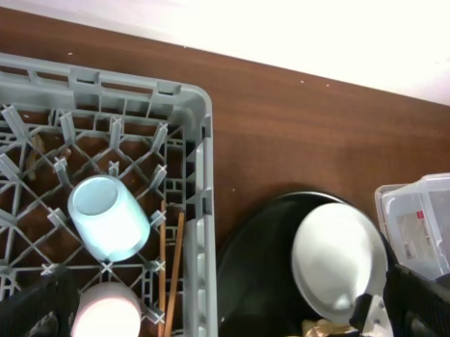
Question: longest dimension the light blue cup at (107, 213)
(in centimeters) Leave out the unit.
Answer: 9.5

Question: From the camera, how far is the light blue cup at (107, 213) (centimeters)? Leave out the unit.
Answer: 30.2

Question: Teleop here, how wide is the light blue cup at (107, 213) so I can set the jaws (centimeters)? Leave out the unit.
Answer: 6.3

